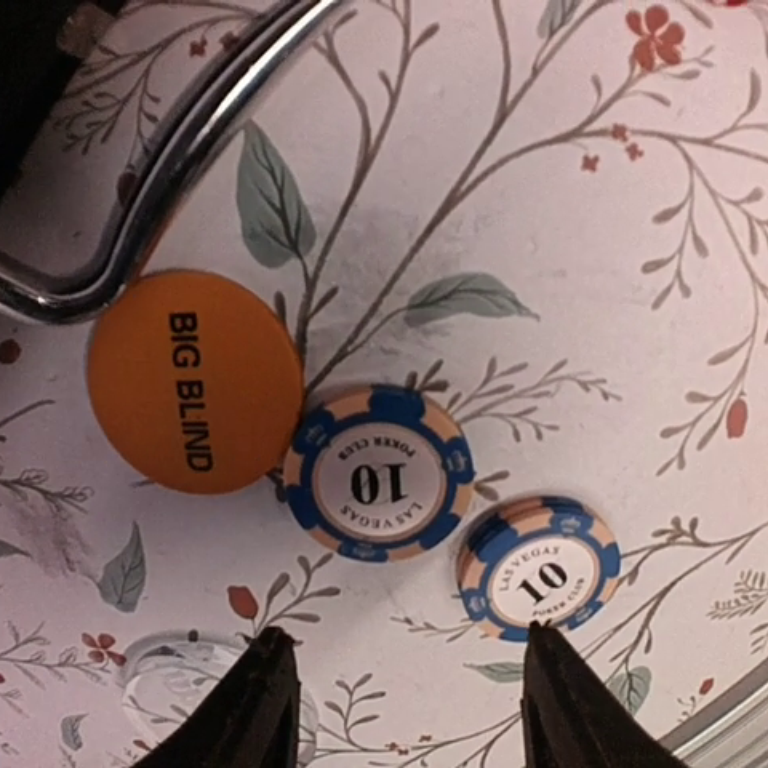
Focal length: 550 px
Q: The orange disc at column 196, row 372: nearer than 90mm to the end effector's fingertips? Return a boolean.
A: True
